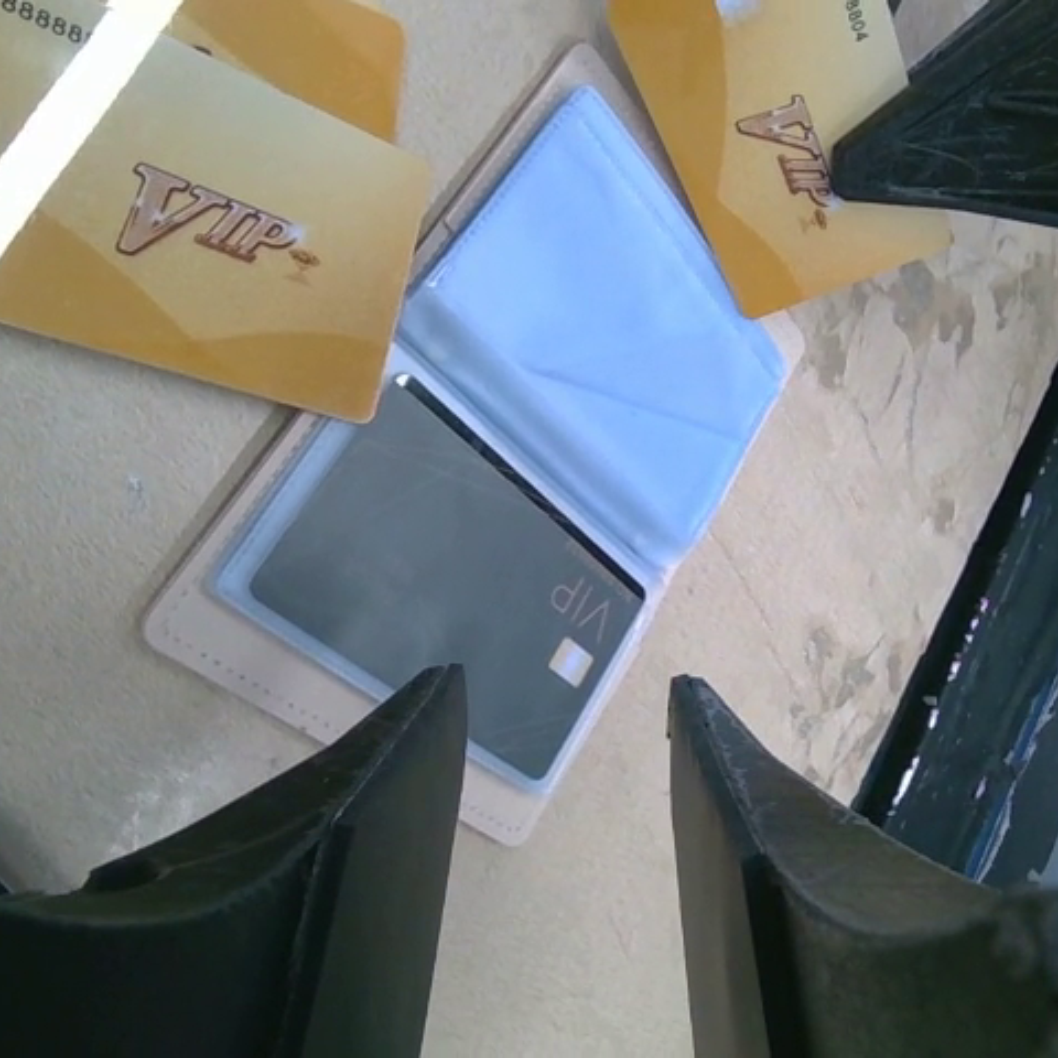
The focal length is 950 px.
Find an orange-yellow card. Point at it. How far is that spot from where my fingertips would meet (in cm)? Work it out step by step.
Where the fingertips would meet: pixel (565, 693), depth ≈ 14.8 cm
Orange-yellow card: pixel (768, 76), depth ≈ 20.6 cm
Ahead = object depth − fingertip depth = 20.6 − 14.8 = 5.8 cm
Right of the fingertips ≈ 4.1 cm
Down from the fingertips ≈ -12.5 cm
Straight-line distance = √(ahead² + right² + down²) = √(5.8² + 4.1² + (-12.5)²) = 14.4 cm
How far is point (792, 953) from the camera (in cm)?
5.5
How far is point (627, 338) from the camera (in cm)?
22.7
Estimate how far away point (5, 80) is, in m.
0.144
